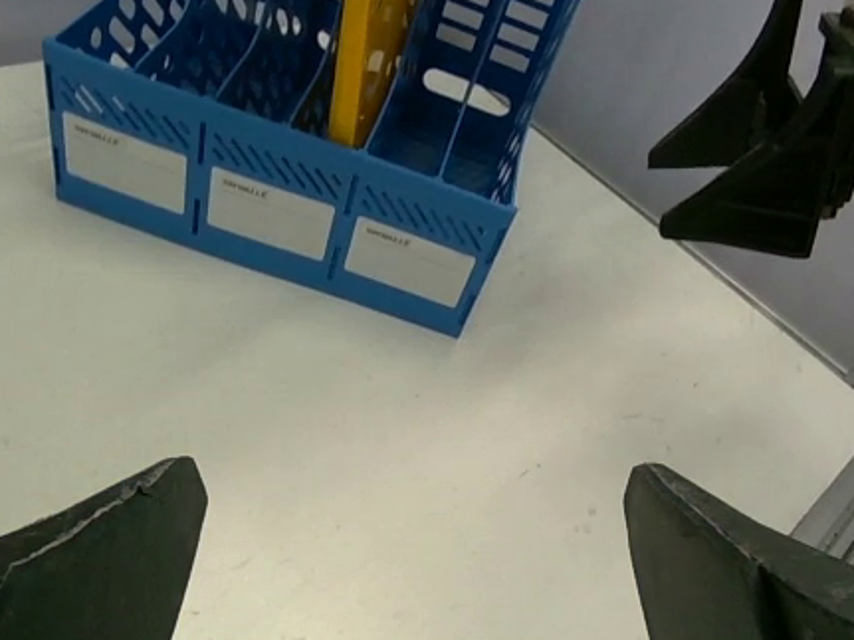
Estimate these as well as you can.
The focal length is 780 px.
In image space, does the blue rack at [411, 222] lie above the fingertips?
yes
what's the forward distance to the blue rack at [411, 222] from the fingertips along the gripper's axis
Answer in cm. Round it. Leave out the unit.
34
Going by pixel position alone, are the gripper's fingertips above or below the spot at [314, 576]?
above
